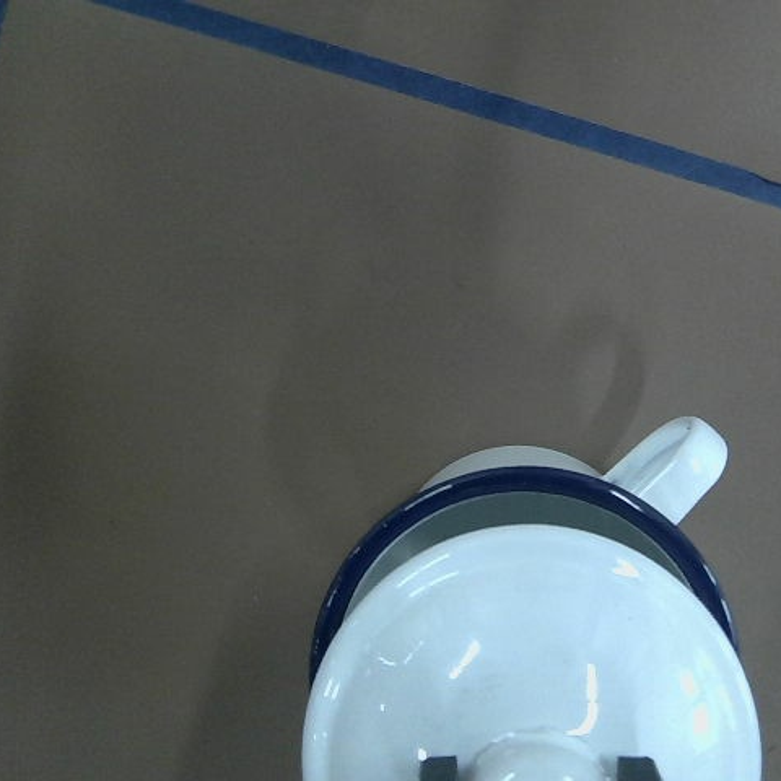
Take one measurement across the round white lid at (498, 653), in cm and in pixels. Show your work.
True span ≈ 8.2 cm
Endpoints: (327, 653), (734, 653)
Apparent span = 734 − 327 = 407 px
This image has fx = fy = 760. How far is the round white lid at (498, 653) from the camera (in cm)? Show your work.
Distance = focal length × true span / apparent span = 760 × 8.2 / 407 = 15.3 cm
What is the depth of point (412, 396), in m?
0.28
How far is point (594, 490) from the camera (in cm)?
19.2
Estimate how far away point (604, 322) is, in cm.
28.1
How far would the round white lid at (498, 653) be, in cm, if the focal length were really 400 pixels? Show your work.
Distance = focal length × true span / apparent span = 400 × 8.2 / 407 = 8.1 cm
